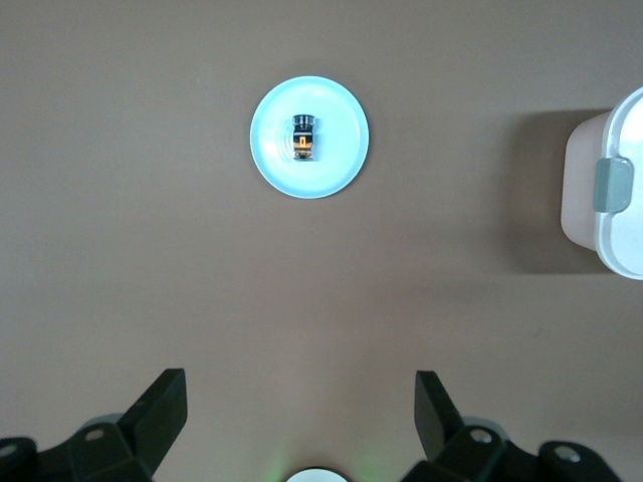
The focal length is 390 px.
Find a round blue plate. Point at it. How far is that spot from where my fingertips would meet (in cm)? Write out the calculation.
Where the fingertips would meet: pixel (300, 392), depth ≈ 16.4 cm
Round blue plate: pixel (342, 151), depth ≈ 61.5 cm
Ahead = object depth - fingertip depth = 61.5 - 16.4 = 45.1 cm
Right of the fingertips ≈ 3.8 cm
Down from the fingertips ≈ -21.1 cm
Straight-line distance = sqrt(ahead^2 + right^2 + down^2) = sqrt(45.1^2 + 3.8^2 + (-21.1)^2) = 49.9 cm
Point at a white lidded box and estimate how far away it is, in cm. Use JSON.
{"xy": [608, 196], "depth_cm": 46.4}
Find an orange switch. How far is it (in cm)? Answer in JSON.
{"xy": [302, 138], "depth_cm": 59.1}
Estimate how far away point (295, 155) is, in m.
0.600
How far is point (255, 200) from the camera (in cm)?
64.4
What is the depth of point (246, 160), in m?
0.633
